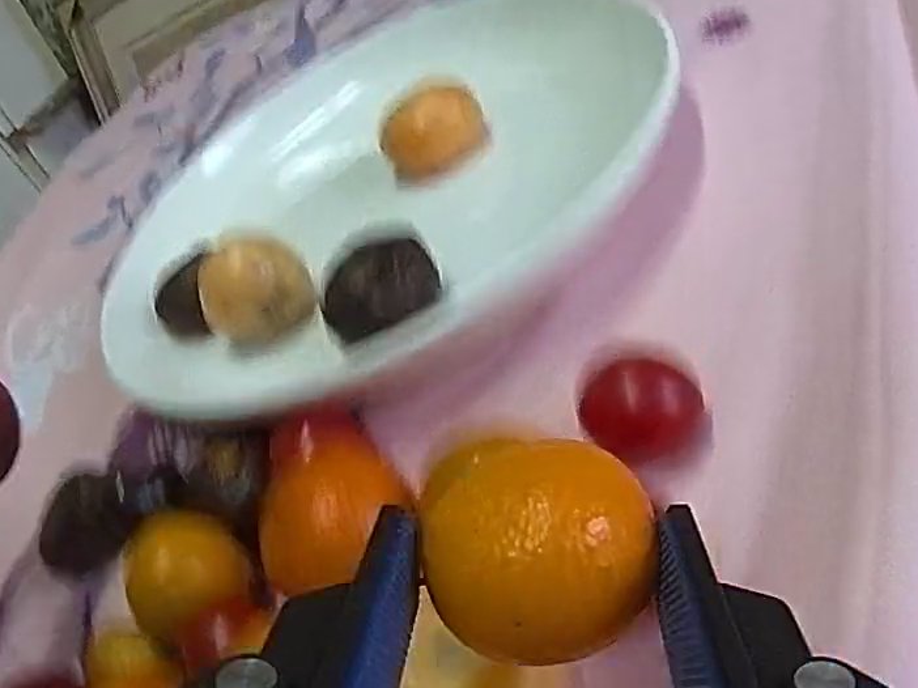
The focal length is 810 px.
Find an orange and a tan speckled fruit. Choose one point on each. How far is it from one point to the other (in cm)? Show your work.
Orange: pixel (536, 544), depth ≈ 11.0 cm
Tan speckled fruit: pixel (254, 285), depth ≈ 26.9 cm
Offset across the image ≈ 10.9 cm
Depth offset = 26.9 - 11.0 = 15.9 cm
Straight-line distance = √(offset across the image² + depth offset²) = √(10.9² + 15.9²) = 19.3 cm
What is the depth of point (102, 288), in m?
0.419
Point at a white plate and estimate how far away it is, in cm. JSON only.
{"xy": [573, 72], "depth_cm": 33.1}
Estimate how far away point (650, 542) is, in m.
0.114
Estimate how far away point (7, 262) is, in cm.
52.4
